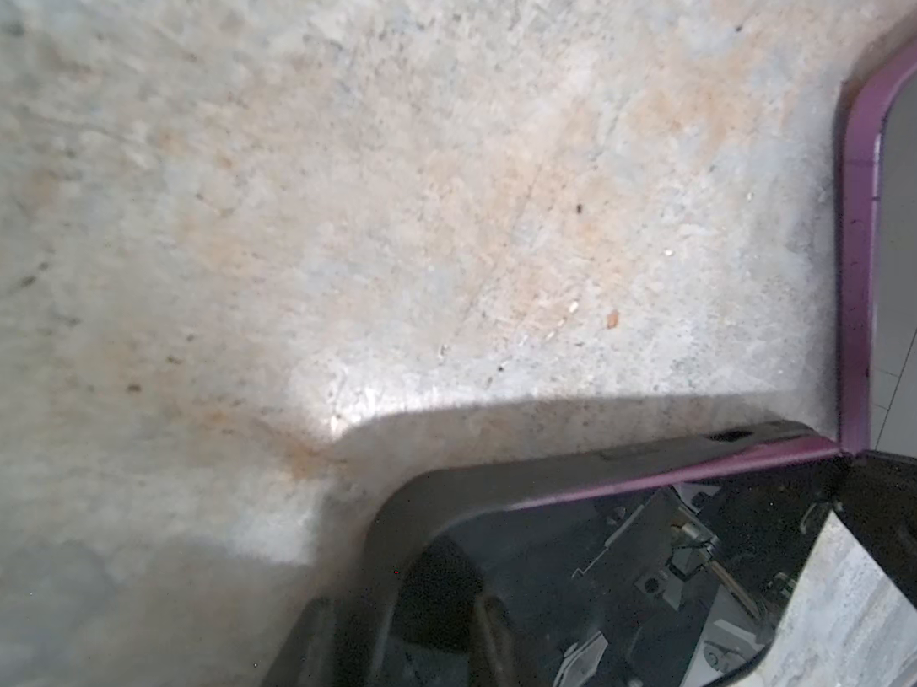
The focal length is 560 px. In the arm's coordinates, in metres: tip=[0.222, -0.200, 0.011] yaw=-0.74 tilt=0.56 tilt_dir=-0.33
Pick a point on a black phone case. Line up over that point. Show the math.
Black phone case: at (627, 467)
Where the gripper would land: (395, 631)
Gap right in the picture ≈ 0.053 m
Gap up in the picture ≈ 0.015 m
Picture right, in the arm's axes = (cos(yaw), sin(yaw)) = (cos(-0.74), sin(-0.74)) = (0.738, -0.674)
Picture up, in the arm's axes = (-sin(yaw), cos(yaw)) = (0.674, 0.738)
Move = gap right * picture right + gap up * picture up = 0.053 * (0.738, -0.674) + 0.015 * (0.674, 0.738) = (0.049, -0.025) m
Target = tip + move = (0.222, -0.200) + (0.049, -0.025) = (0.271, -0.225) m
Distance to move = sqrt(0.049^2 + (-0.025)^2) = 0.055 m
Lined up before the move (within 0.02 m)? 0.055 >= 0.02, so no
